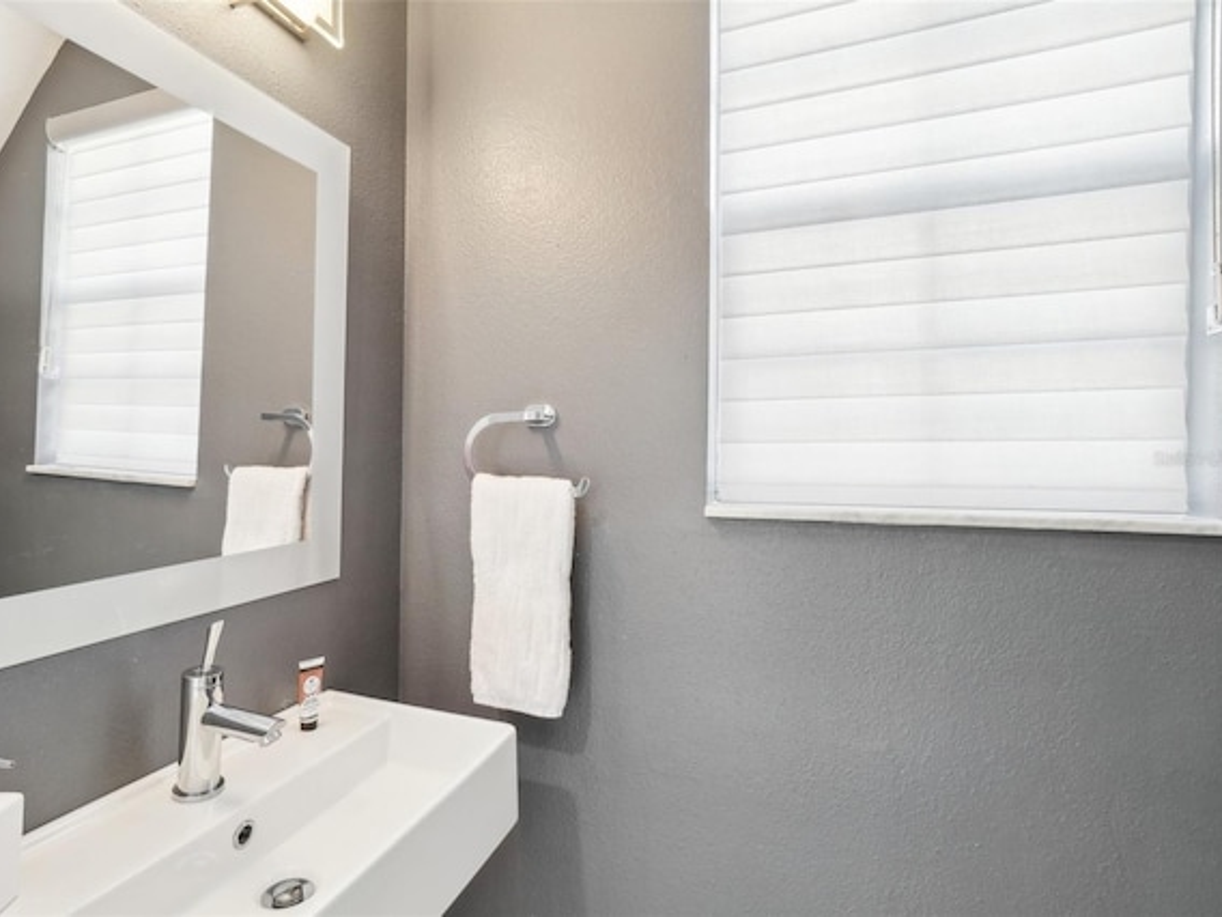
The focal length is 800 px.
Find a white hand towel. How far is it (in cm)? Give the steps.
Position in the image: (521, 593)
Endpoints: (521, 478), (521, 711)
Size in pixels = 711 - 478 = 233 px
Actual size: about 33.7 cm
Distance = focal length * actual size / size in pixels = 800 * 33.7 / 233 = 115.7 cm
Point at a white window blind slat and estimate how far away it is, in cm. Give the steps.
Position in the image: (954, 418)
Endpoints: (726, 422), (1182, 410)
Size in pixels = sqrt((1182 - 726)^2 + (422 - 410)^2) = 456 px
Actual size: about 59.5 cm
Distance = focal length * actual size / size in pixels = 800 * 59.5 / 456 = 104.4 cm
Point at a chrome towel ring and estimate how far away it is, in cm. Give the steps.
Position in the image: (517, 418)
Endpoints: (472, 427), (588, 478)
Size in pixels = sqrt((588 - 472)^2 + (478 - 427)^2) = 127 px
Actual size: about 19.1 cm
Distance = focal length * actual size / size in pixels = 800 * 19.1 / 127 = 120.3 cm
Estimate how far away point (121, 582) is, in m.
0.867
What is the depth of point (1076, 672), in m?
0.978
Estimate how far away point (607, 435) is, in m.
1.187
